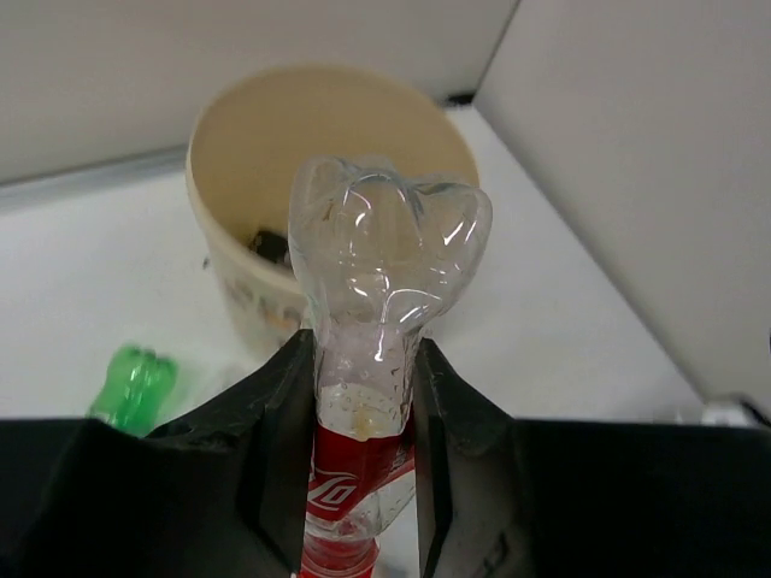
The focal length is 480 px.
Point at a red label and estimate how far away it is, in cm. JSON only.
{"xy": [352, 469], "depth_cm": 12.6}
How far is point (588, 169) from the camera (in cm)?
70.2
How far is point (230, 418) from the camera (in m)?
0.081
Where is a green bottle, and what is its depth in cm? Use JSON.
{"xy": [140, 379], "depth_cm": 44.1}
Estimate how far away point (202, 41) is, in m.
0.534
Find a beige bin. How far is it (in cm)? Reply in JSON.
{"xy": [290, 114], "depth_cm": 46.3}
